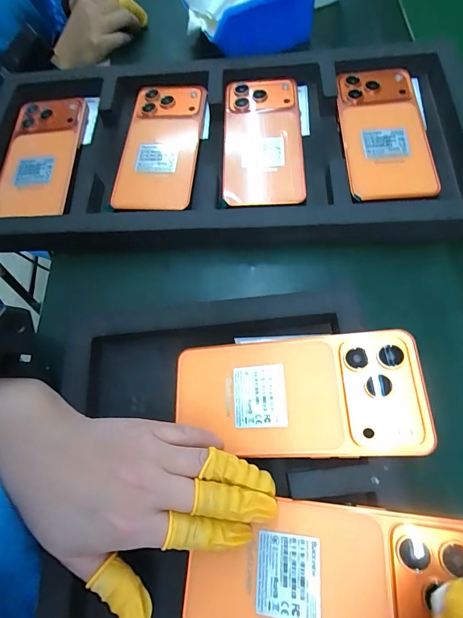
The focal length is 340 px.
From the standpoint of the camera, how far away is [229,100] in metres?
0.36

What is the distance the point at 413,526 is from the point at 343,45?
439mm

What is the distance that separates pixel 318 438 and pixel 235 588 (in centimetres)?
9.8

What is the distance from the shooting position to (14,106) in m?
0.38

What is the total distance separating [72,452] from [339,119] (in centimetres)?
36.4

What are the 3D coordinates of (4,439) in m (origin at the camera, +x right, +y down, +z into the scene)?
(-0.125, 0.072, 0.189)

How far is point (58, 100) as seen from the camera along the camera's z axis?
376mm

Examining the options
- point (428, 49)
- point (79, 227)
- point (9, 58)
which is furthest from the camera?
point (9, 58)

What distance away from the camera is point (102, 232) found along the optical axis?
0.985 ft

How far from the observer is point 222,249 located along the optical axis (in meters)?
0.31

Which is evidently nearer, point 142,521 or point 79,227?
point 142,521

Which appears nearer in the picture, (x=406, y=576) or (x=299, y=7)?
(x=406, y=576)

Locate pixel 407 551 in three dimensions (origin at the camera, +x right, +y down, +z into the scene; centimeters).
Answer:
(9.4, 13.0, 18.4)

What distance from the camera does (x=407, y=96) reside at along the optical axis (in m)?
0.34

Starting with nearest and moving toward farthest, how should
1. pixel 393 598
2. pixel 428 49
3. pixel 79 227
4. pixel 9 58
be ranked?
1. pixel 393 598
2. pixel 79 227
3. pixel 428 49
4. pixel 9 58

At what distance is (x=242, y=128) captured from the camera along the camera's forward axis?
0.35 meters

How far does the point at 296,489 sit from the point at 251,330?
111 mm

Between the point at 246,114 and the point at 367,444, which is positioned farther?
the point at 246,114

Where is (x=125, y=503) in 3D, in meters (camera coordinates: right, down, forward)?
(-0.056, 0.103, 0.181)

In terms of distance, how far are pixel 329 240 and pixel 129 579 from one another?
10.86 inches

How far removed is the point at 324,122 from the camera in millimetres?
350

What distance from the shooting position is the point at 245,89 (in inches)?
14.15
